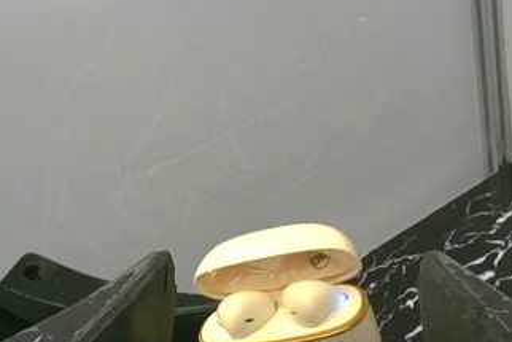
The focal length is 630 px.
The white earbud @ [245, 312] — how wide is it in reality?
Answer: Approx. 0.016 metres.
What's the depth to the white earbud @ [245, 312]?
Answer: Approx. 0.182 metres.
Quick one: depth of the charging case @ [263, 261]?
Answer: Approx. 0.185 metres.
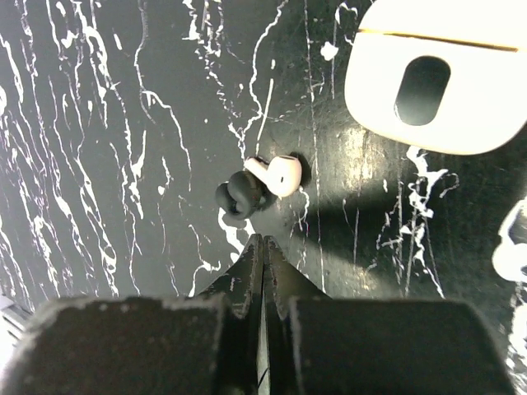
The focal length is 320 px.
What's the depth to the charging case?
Answer: Approx. 0.087 metres.
Quick one: depth of the black earbud @ [239, 197]?
Answer: Approx. 0.160 metres.
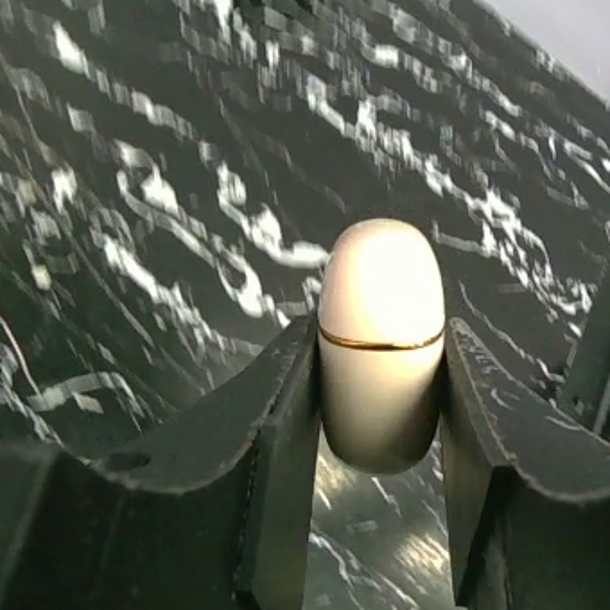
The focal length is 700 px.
What's the depth to the white earbud?
Answer: Approx. 0.119 metres.
